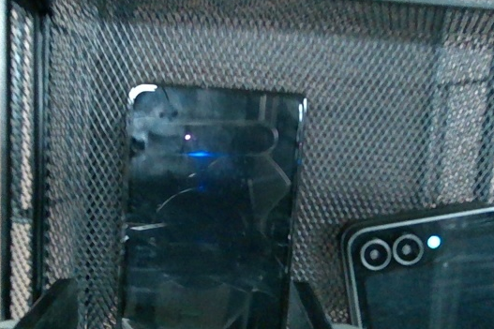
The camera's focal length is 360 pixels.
The camera's distance to the long slim black phone at (208,241) comes out to 15 centimeters.
In the wrist camera image, pointing straight at the long slim black phone at (208,241) requires the gripper to move up.
